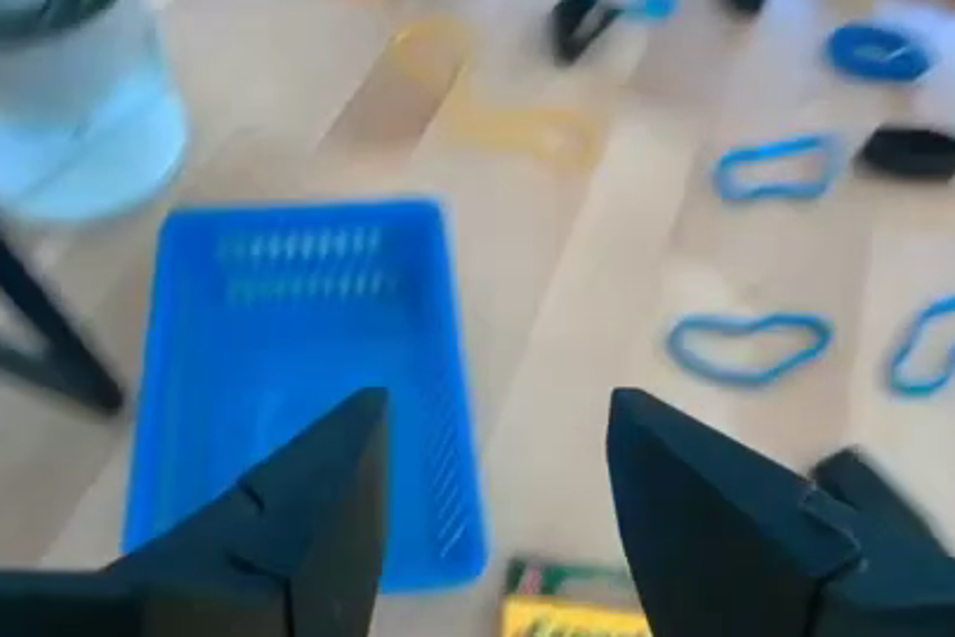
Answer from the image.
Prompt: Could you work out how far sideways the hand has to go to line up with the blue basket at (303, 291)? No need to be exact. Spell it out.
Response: left: seven centimetres

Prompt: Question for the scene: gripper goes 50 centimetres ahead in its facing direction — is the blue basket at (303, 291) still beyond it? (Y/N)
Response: N

